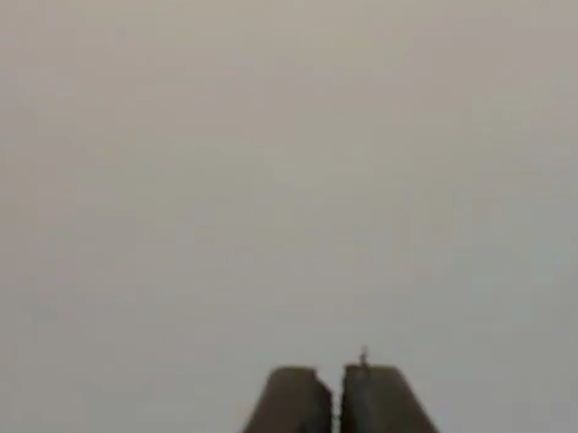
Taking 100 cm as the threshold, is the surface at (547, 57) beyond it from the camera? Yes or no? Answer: no
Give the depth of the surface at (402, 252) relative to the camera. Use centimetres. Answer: 61.3
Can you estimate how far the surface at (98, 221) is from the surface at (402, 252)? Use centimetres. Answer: 16.6
